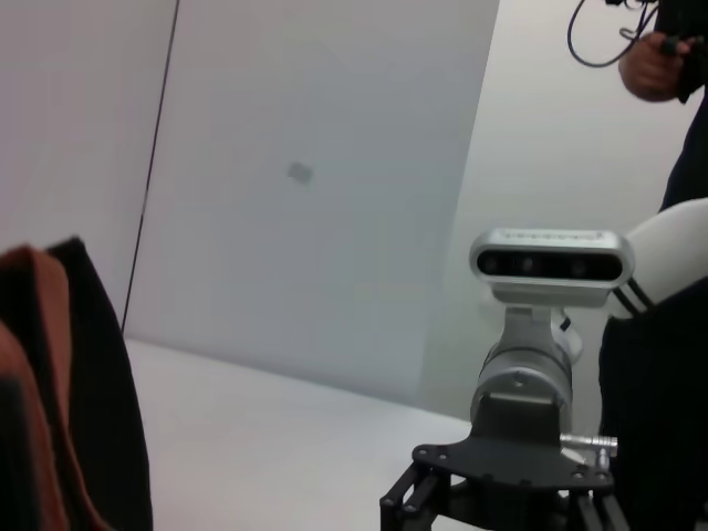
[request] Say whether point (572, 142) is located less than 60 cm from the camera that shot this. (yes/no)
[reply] no
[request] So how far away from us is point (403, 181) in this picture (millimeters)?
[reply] 899 mm
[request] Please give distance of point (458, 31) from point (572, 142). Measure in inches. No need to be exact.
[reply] 17 in
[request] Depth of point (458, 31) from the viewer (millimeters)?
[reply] 858 mm
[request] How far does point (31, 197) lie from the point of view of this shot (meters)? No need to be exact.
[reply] 0.65 m
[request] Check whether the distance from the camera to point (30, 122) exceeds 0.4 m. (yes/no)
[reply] yes
